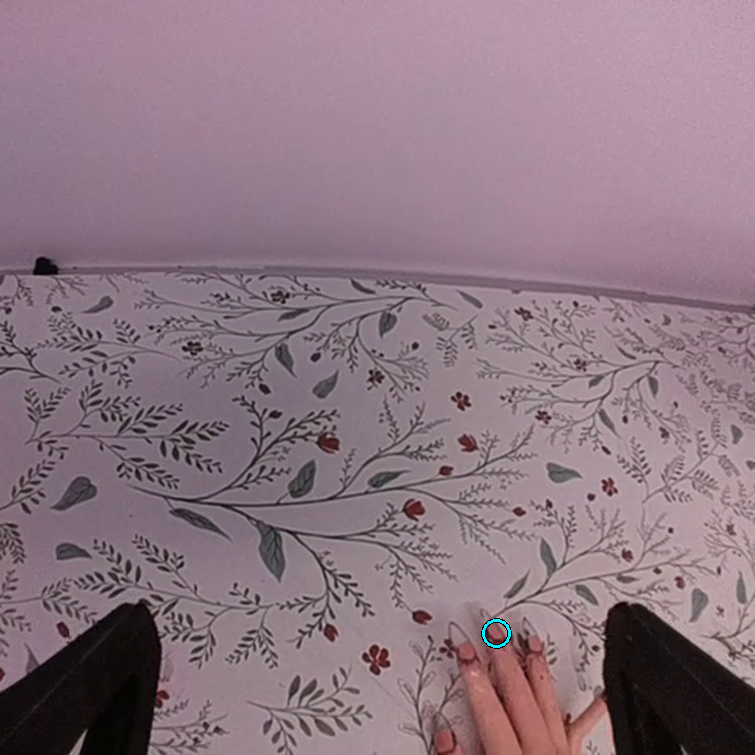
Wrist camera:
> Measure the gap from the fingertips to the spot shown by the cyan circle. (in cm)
23.1 centimetres
